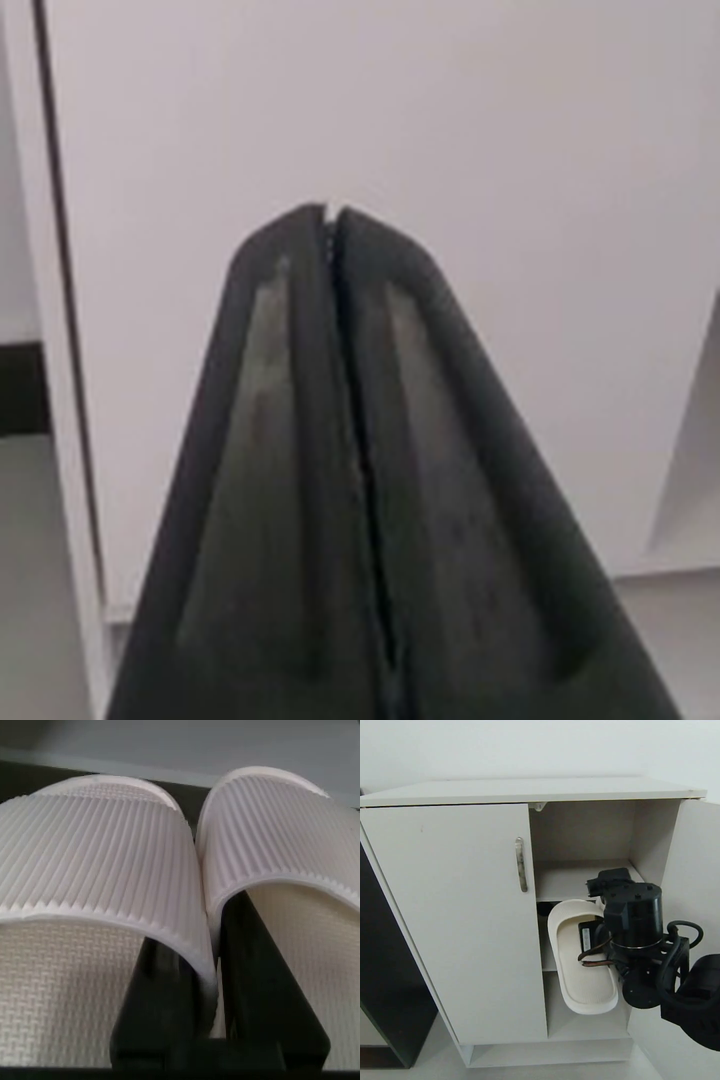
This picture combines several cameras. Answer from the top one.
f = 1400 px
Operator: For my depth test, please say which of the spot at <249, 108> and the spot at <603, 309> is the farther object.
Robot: The spot at <603, 309> sits farther back.
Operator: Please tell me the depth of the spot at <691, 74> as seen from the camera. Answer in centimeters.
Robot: Maybe 51.5 centimetres.
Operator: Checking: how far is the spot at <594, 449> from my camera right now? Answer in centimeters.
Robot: Somewhere near 63.6 centimetres.
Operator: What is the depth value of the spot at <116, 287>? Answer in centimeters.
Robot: Depth: 55.6 centimetres.
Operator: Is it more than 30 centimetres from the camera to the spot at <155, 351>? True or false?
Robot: true
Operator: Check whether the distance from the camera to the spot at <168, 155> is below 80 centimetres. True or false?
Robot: true
